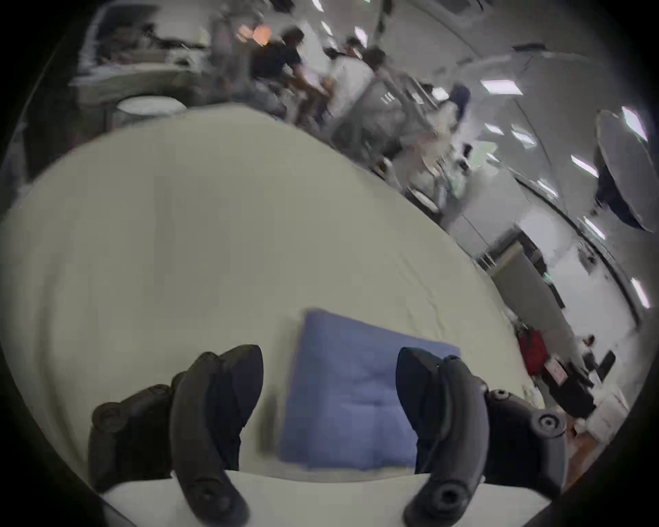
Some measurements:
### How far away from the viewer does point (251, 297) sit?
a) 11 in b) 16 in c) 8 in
c) 8 in

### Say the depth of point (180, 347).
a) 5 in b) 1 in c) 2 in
a) 5 in

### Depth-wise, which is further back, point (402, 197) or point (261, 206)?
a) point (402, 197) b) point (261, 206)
a) point (402, 197)

